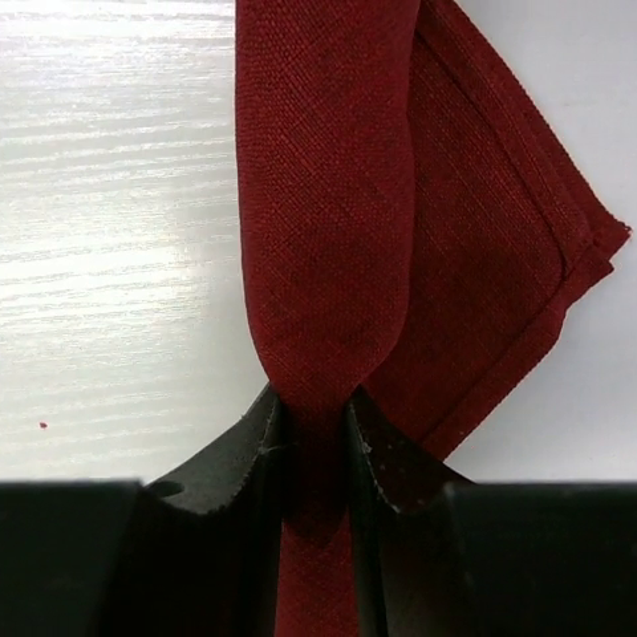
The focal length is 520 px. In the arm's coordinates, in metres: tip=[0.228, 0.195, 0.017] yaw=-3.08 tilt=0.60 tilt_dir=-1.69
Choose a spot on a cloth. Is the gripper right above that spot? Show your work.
Cloth: pixel (424, 228)
Going straight down, the gripper lands at: (313, 392)
Error right in the image ≈ 0.034 m
Error up in the image ≈ 0.045 m
Image right, in the arm's axes = (cos(yaw), sin(yaw)) = (cos(-3.08), sin(-3.08)) = (-0.998, -0.062)
Image up, in the arm's axes = (-sin(yaw), cos(yaw)) = (0.062, -0.998)
Move = error right · image right + error up · image up = 0.034 · (-0.998, -0.062) + 0.045 · (0.062, -0.998) = (-0.031, -0.047) m
New position = tip + move = (0.228, 0.195) + (-0.031, -0.047) = (0.197, 0.148) m
Distance to move = √((-0.031)² + (-0.047)²) = 0.056 m
Lined up (within 0.02 m)? 0.056 ≥ 0.02, so no
